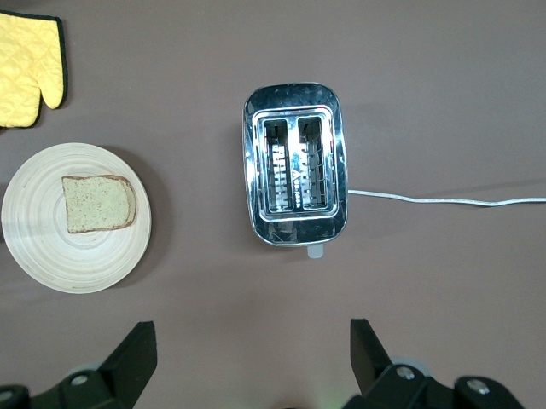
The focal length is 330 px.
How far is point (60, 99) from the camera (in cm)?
67.5
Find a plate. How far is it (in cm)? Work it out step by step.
Location: (80, 263)
Edge pixels: (23, 165), (130, 271)
Span in the image = sqrt((130 - 23)^2 + (271 - 165)^2) = 151 px
Actual span: about 30.4 cm
Depth = focal length * actual span / span in the image = 330 * 30.4 / 151 = 66.4 cm
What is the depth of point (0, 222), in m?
0.70
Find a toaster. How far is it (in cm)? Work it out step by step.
Location: (294, 157)
Edge pixels: (289, 83), (301, 246)
Span in the image = sqrt((301 - 289)^2 + (246 - 83)^2) = 163 px
Actual span: about 24.9 cm
Depth = focal length * actual span / span in the image = 330 * 24.9 / 163 = 50.4 cm
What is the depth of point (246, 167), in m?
0.51
